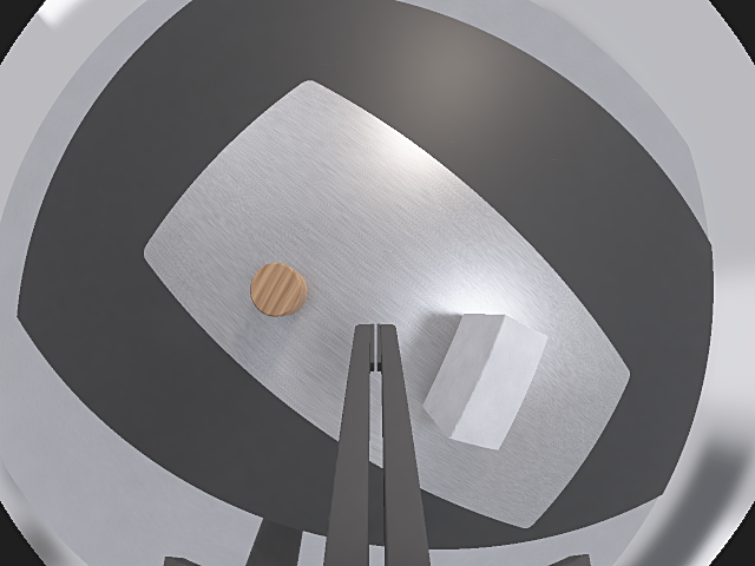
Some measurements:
How far ahead, along the approach direction, is the cylinder at pixel (277, 290) from the gripper fingers?
Answer: Approx. 8.1 cm.
Along the gripper's pointing direction, how far is the fingertip plane from the box at pixel (484, 379)?
Answer: Approx. 2.1 cm.
How distant is the surface at (552, 261) from the gripper fingertips?
Answer: Approx. 25.6 cm.
does the surface at (243, 409) fall within 8 cm of gripper tips
(Y/N)
Answer: N.
